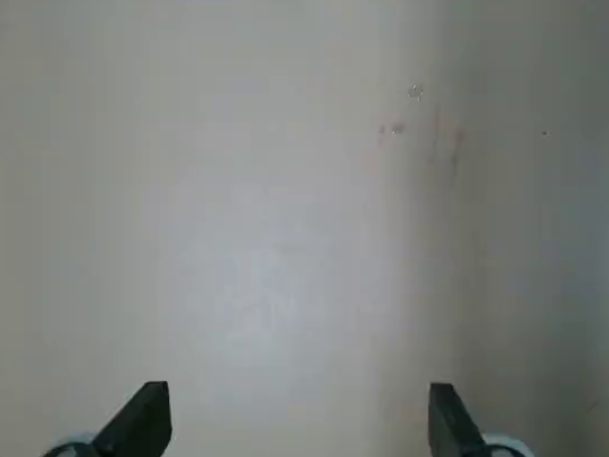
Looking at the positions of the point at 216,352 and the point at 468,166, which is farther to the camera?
the point at 216,352

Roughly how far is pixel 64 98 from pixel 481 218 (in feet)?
1.940

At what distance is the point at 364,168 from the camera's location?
0.595 m

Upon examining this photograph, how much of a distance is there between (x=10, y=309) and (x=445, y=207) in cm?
65.1

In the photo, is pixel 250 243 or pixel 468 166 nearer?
pixel 468 166

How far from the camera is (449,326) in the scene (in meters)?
0.608

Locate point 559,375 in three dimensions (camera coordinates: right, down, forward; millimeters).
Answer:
(364, 210, 601)

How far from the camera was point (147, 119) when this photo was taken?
615 mm

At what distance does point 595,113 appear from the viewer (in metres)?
0.556

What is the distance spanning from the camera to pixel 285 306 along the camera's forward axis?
0.628 metres

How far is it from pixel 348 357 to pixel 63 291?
429mm

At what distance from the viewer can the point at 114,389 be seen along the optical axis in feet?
2.198

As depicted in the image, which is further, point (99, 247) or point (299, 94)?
point (99, 247)

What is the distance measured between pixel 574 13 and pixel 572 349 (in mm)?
447

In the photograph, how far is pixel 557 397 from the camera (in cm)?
60.4

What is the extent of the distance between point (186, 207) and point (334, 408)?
0.361 metres

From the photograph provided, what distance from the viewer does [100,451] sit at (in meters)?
0.106

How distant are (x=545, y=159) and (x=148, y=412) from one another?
0.592 metres

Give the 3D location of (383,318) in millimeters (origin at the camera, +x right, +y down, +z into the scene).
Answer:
(112, 128, 616)

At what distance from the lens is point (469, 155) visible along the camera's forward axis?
1.899ft

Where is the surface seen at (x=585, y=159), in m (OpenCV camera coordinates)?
(0.371, -0.091, 0.564)
